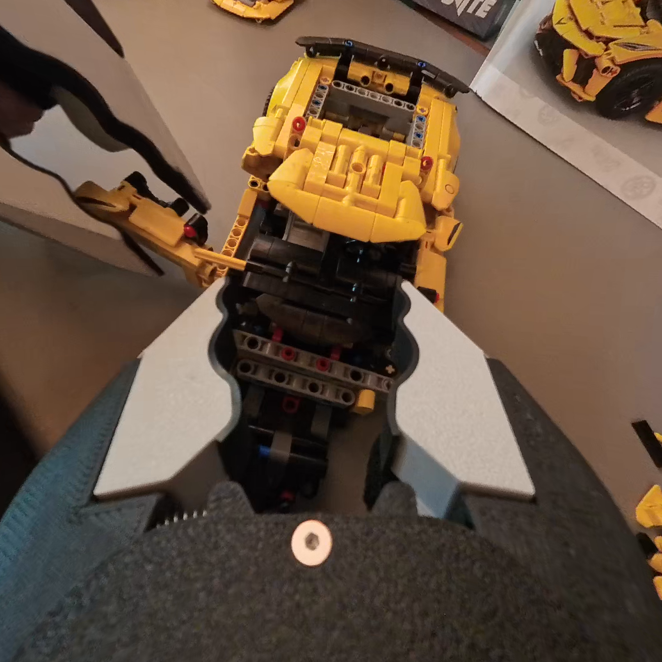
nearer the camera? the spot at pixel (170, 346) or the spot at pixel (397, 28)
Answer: The spot at pixel (170, 346).
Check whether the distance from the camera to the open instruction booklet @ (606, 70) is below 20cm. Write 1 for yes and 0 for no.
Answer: 0
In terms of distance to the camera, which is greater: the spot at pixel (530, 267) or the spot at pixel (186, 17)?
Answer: The spot at pixel (186, 17).
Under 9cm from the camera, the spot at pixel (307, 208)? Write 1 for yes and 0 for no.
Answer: 0
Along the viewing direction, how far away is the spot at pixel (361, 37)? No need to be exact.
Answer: 32cm.
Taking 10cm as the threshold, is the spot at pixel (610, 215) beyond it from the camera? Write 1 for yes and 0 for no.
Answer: 1
